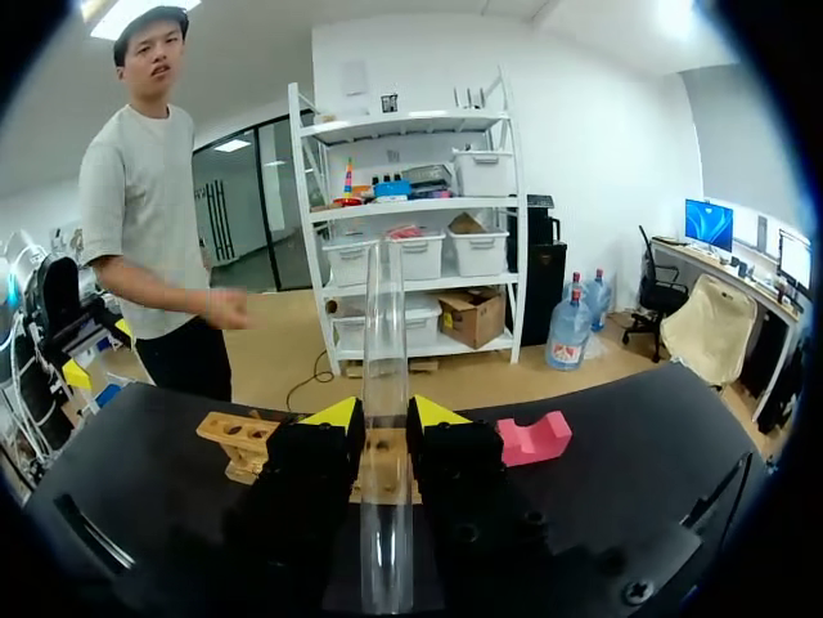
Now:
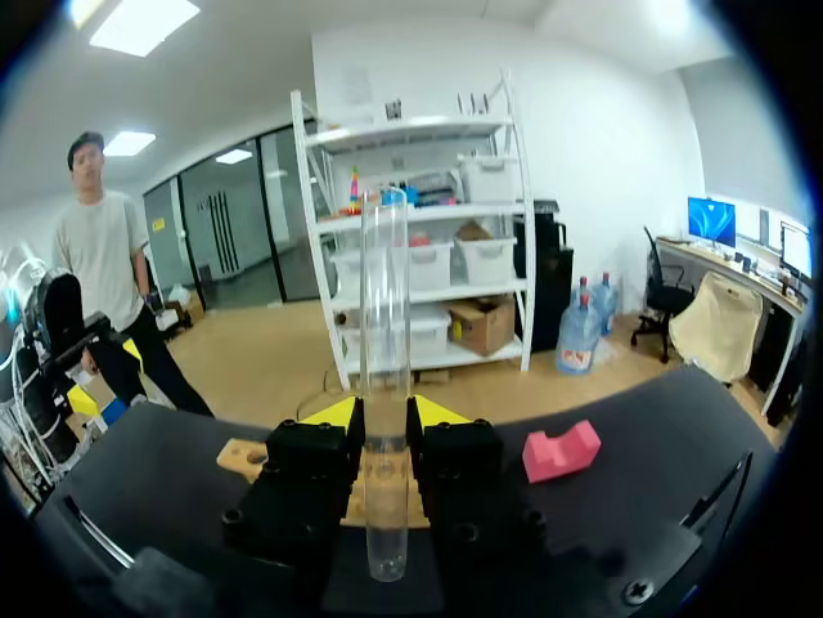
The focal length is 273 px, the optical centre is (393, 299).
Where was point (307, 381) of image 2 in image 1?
[298, 368]
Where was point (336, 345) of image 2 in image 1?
[327, 333]
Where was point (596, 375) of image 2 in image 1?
[585, 369]
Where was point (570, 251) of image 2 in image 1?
[563, 246]
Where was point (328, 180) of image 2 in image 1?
[323, 171]
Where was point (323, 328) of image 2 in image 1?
[315, 316]
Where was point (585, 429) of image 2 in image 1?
[556, 419]
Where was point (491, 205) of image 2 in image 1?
[485, 199]
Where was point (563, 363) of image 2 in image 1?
[553, 357]
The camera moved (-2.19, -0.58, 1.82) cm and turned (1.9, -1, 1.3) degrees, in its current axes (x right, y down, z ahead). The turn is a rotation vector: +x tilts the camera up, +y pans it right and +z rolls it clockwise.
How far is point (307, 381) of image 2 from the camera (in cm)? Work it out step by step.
In image 1: (298, 368)
Lens distortion: small
Corrected for the turn = (298, 368) rotated by (-1.9, 1, -1.3) degrees = (304, 379)
Disparity in x = 304 - 307 = -3 px, too small to triangulate
Estimated depth ~ 178.9 cm
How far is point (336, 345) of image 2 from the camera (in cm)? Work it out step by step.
In image 1: (327, 333)
Lens distortion: small
Corrected for the turn = (327, 333) rotated by (-1.9, 1, -1.3) degrees = (333, 344)
Disparity in x = 333 - 336 = -3 px, too small to triangulate
Estimated depth ~ 155.9 cm
